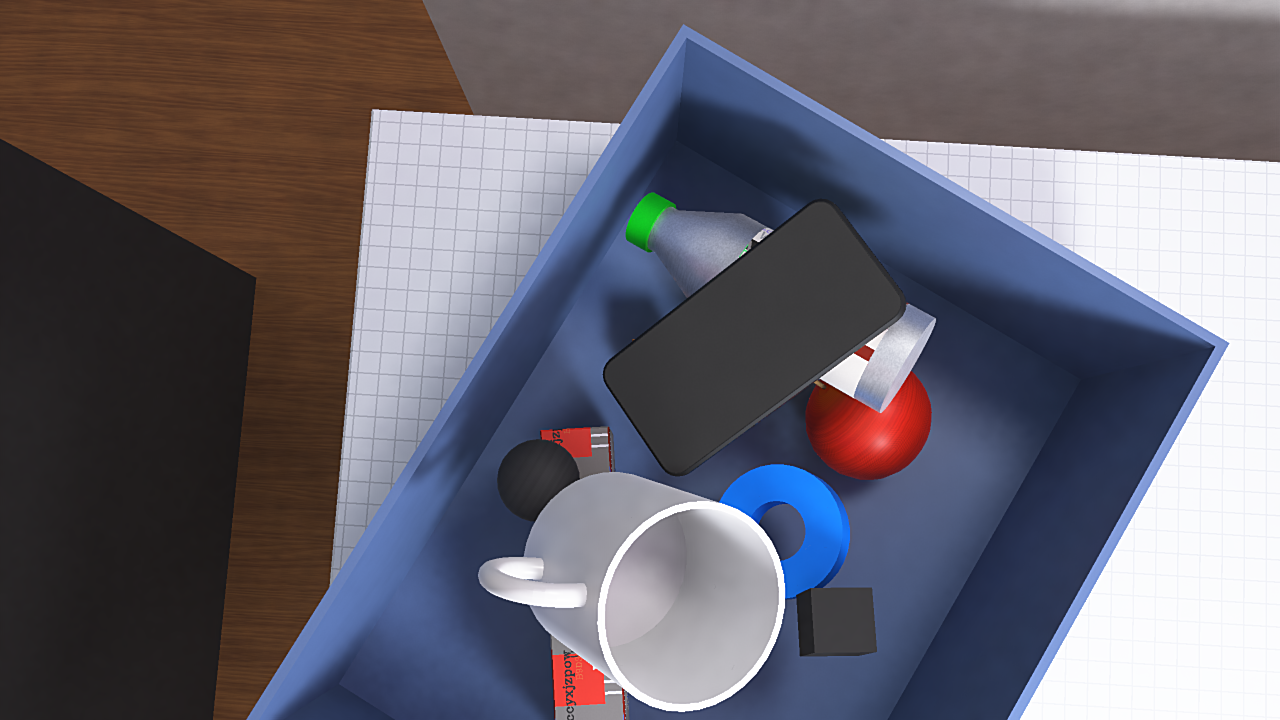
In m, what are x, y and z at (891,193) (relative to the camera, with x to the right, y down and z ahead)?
(0.130, -0.086, 0.597)

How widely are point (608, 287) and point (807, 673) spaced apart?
0.861ft

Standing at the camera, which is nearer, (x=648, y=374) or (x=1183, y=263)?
(x=648, y=374)

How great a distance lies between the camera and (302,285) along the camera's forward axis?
1.485 meters

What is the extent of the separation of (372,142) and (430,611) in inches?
11.57

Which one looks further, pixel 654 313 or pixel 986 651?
pixel 654 313

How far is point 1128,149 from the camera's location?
117.0cm

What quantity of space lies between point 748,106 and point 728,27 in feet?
1.163

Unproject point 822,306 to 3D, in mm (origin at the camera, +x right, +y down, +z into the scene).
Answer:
(89, -26, 561)

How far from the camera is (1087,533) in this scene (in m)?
0.559

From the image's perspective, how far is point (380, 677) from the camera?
689mm

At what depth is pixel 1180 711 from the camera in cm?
68.9

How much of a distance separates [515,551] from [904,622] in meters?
0.238

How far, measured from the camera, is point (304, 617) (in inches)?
56.63

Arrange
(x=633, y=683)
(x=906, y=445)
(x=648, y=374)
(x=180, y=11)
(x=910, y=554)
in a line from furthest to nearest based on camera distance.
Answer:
(x=180, y=11) > (x=910, y=554) > (x=906, y=445) > (x=648, y=374) > (x=633, y=683)

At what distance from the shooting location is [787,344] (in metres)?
0.567

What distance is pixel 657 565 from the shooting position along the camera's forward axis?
0.587 meters
